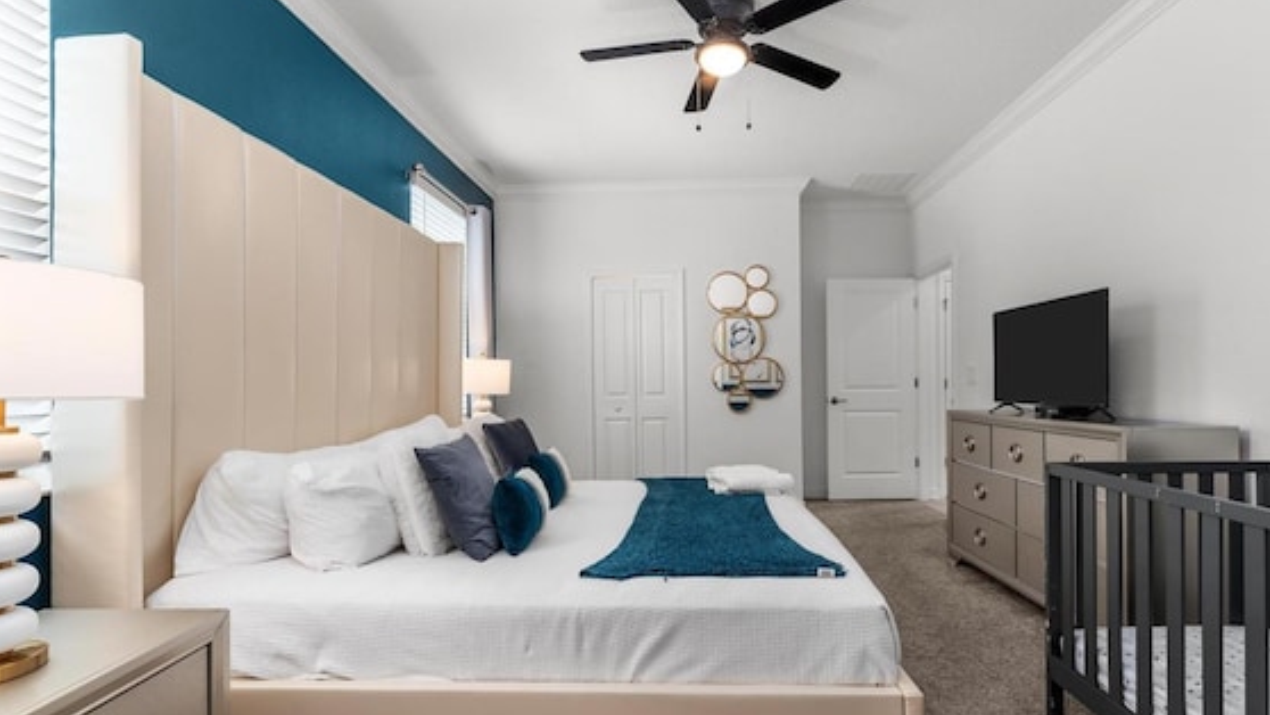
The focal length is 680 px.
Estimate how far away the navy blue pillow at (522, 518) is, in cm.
204.5
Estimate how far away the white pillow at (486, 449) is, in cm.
320.9
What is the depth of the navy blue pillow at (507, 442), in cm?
314.1
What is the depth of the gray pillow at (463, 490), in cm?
205.7
